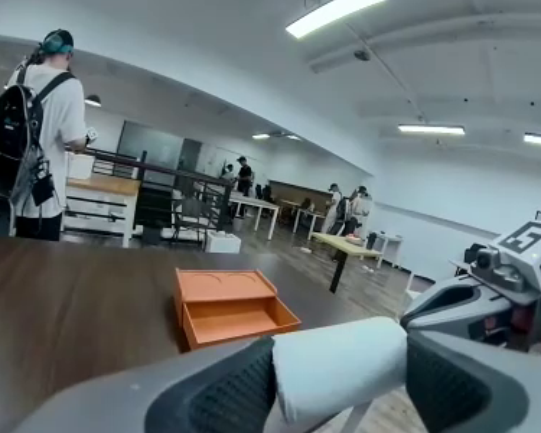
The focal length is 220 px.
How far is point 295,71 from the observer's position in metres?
3.622

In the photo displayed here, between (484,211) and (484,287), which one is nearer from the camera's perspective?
(484,287)

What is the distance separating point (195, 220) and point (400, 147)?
5.107 meters

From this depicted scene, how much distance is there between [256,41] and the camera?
3115mm

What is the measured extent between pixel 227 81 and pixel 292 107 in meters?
1.247

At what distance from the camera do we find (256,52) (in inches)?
126.28

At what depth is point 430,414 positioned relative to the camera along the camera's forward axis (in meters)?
0.049

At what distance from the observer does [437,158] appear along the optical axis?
411.4cm

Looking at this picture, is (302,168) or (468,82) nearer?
(468,82)

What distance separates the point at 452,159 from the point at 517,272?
5.547 m

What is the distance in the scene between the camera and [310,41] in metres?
3.056

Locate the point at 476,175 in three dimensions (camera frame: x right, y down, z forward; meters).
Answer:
(4.360, -1.013, 3.332)

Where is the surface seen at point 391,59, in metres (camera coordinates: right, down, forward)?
(1.656, -2.447, 2.580)

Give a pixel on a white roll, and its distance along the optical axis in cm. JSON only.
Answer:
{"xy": [336, 367], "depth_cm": 7.2}

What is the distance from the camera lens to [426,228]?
13.881 feet

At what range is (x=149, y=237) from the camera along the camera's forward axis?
2.941 metres

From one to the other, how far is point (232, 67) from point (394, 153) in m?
4.383

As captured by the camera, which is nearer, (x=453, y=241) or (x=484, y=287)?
(x=484, y=287)
